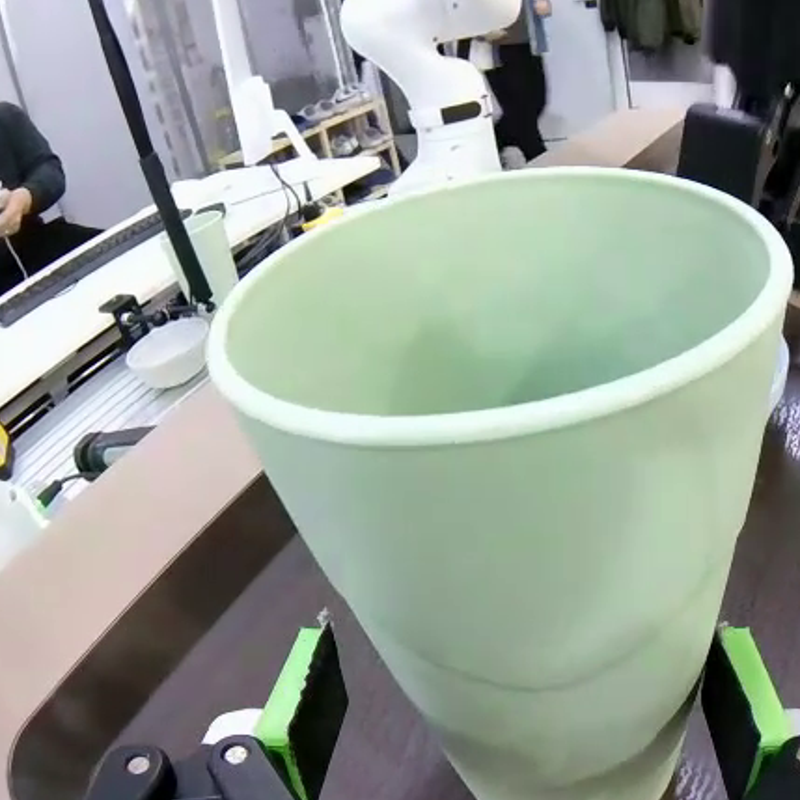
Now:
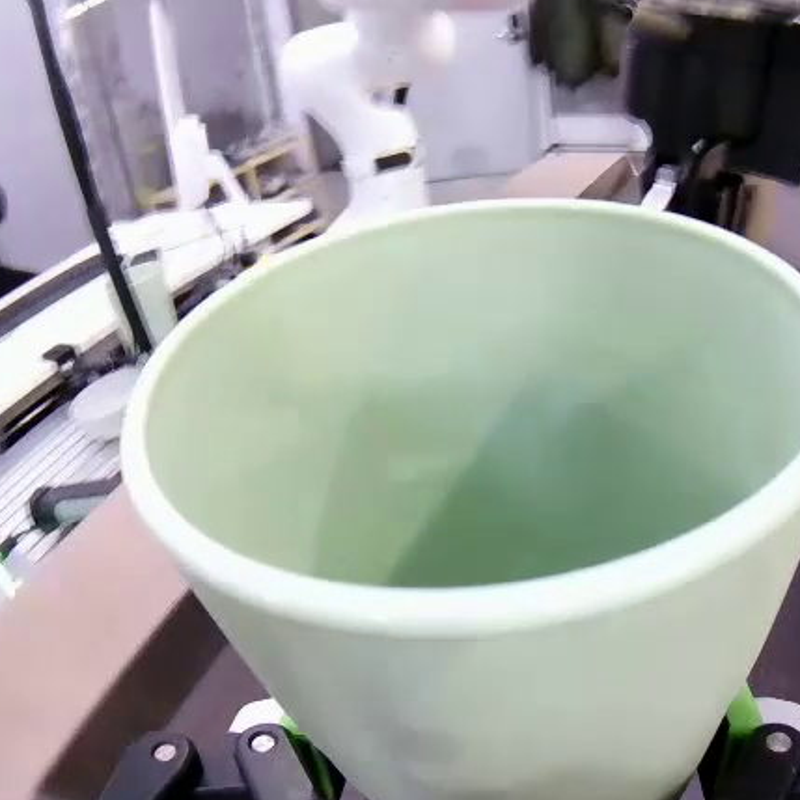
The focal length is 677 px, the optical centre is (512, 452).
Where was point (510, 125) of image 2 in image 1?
[586, 90]
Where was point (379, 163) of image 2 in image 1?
[446, 113]
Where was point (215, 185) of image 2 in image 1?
[286, 145]
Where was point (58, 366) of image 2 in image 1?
[115, 317]
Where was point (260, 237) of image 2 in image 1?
[325, 192]
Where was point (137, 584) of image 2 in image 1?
[163, 525]
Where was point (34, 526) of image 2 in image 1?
[81, 472]
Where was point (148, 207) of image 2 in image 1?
[217, 167]
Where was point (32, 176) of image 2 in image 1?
[101, 138]
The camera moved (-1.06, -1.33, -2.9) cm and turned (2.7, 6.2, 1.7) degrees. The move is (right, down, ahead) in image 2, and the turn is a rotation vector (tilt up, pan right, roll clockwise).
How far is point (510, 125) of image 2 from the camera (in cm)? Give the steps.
In image 1: (586, 90)
Lens distortion: too large to triangulate
Depth by eye ≈ 416.6 cm
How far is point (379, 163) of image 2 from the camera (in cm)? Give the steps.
In image 1: (446, 113)
Lens distortion: too large to triangulate
Depth by eye ≈ 88.2 cm
